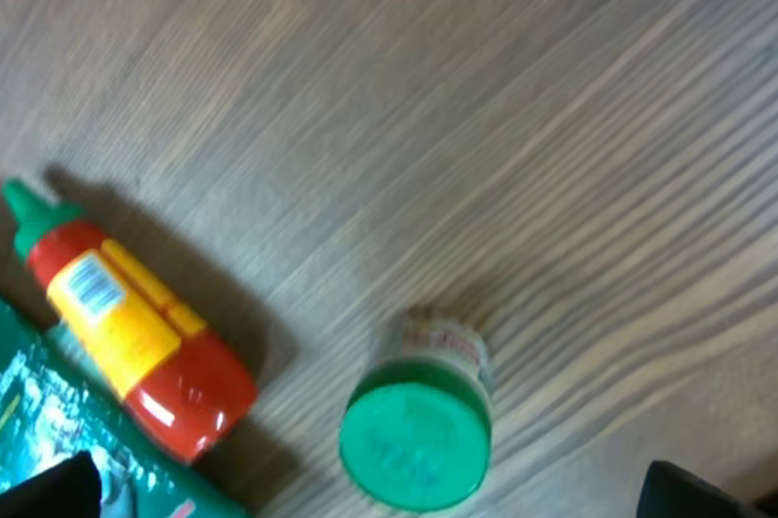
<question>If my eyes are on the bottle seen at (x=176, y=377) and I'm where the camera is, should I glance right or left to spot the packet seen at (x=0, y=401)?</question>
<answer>left</answer>
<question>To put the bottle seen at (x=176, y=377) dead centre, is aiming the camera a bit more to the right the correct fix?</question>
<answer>no</answer>
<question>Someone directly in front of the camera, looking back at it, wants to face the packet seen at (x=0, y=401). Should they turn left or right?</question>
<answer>right</answer>
